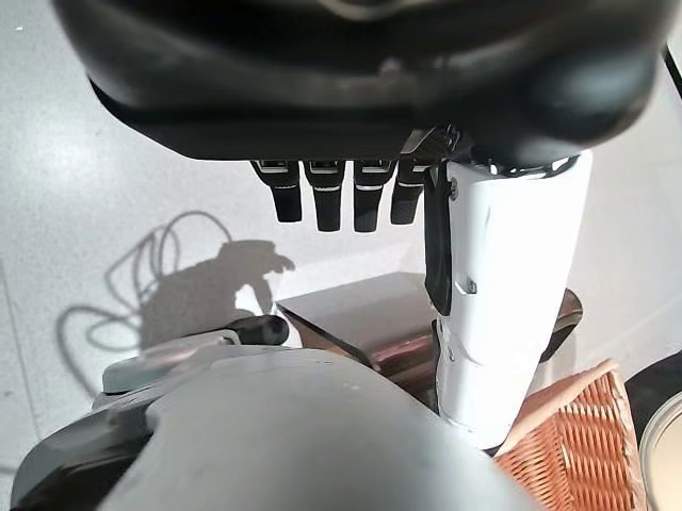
> distance from camera to the spot at x=7, y=260? Measure in cm.
roughly 49.4 centimeters
> Need the farther of the spot at x=654, y=268 and the spot at x=72, y=99 from the camera.
the spot at x=654, y=268
> The spot at x=110, y=217 is how far from the camera? Measure in cm.
roughly 54.3 centimeters
